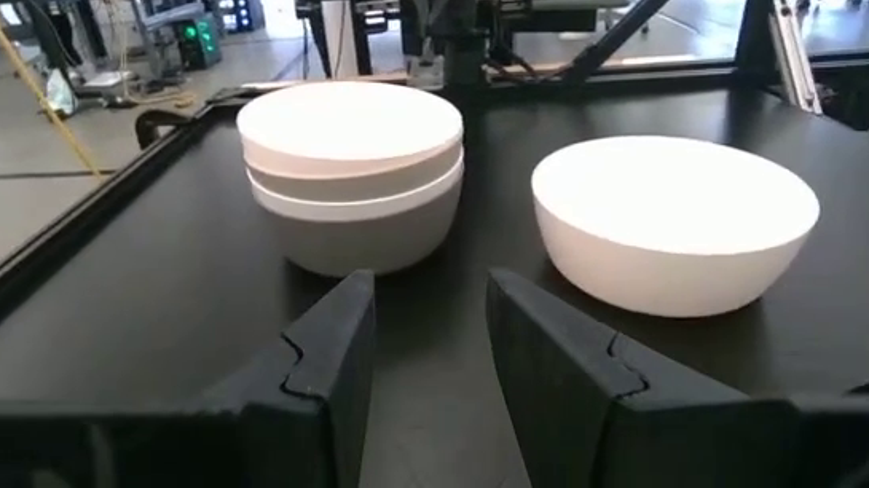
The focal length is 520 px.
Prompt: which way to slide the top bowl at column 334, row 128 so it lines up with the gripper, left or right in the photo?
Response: Right

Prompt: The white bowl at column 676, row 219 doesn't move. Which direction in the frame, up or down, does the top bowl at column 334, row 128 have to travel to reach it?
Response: Down

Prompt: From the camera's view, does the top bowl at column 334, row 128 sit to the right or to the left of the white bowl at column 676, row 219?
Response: Left

